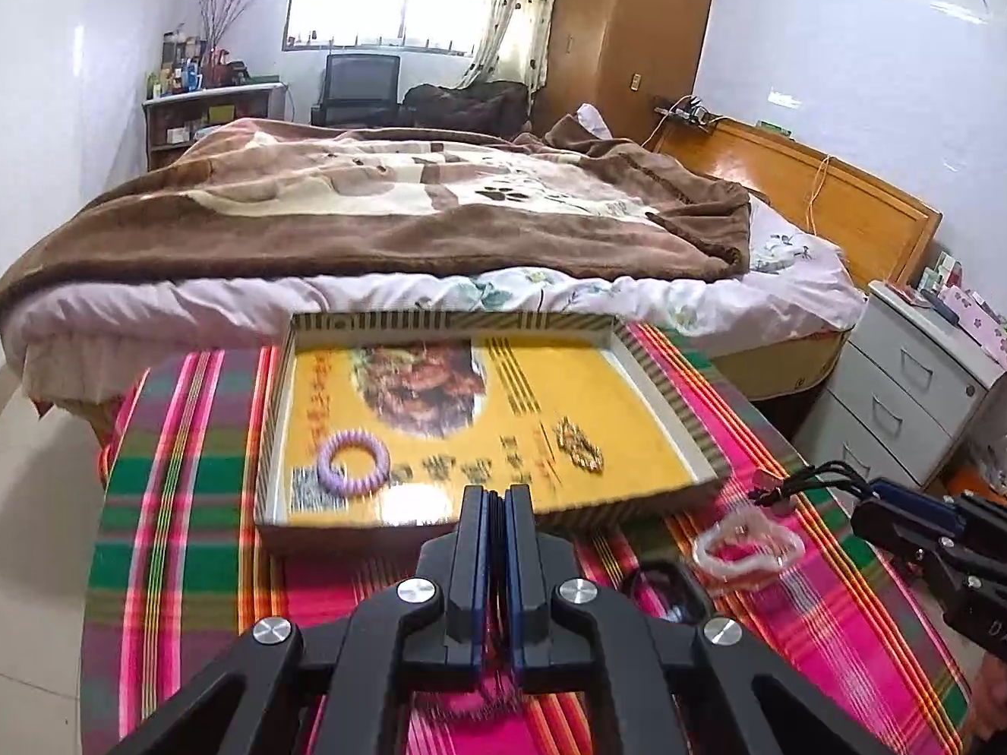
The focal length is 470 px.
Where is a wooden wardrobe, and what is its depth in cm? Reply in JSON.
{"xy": [604, 17], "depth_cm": 166.5}
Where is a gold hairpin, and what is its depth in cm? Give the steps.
Location: (587, 456)
Opposite edges: (557, 425), (601, 471)
Span in pixels = sqrt((601 - 557)^2 + (471 - 425)^2) = 64 px
Real span: about 5.0 cm
Depth = focal length * real span / span in pixels = 470 * 5.0 / 64 = 36.7 cm
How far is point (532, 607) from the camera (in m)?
0.071
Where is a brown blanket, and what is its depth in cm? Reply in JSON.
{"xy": [266, 200], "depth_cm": 78.6}
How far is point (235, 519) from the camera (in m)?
0.254
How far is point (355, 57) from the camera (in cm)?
205.4
